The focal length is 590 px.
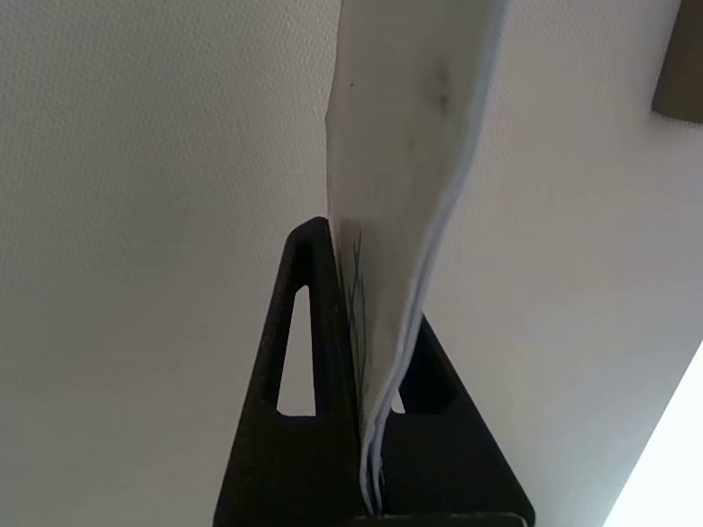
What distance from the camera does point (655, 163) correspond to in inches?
9.71

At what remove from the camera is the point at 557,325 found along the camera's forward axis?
0.296 meters

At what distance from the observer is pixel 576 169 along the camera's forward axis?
22.7cm

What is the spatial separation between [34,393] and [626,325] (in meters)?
0.293

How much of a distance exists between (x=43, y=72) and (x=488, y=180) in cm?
14.5

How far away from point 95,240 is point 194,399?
0.084m

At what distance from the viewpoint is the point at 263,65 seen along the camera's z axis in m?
0.145

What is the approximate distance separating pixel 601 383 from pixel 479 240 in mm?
191

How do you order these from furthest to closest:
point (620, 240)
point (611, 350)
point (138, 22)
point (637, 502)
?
point (637, 502)
point (611, 350)
point (620, 240)
point (138, 22)

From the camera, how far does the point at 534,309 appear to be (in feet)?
0.907

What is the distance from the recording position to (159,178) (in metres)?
0.152

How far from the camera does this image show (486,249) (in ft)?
0.765

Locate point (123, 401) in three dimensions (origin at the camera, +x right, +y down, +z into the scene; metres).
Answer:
(-0.082, 0.050, 0.200)

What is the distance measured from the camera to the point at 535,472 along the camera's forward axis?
1.395ft

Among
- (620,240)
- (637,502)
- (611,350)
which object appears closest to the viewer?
(620,240)

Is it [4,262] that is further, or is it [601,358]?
[601,358]

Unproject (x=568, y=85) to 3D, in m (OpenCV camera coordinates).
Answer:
(0.069, -0.058, 0.197)

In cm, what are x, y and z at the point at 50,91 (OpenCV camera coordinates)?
(-6.9, -4.0, 12.6)

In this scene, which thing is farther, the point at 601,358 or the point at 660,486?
the point at 660,486

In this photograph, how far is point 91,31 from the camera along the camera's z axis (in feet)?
0.401

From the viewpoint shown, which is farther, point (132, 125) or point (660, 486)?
point (660, 486)

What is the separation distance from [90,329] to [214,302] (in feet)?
0.131
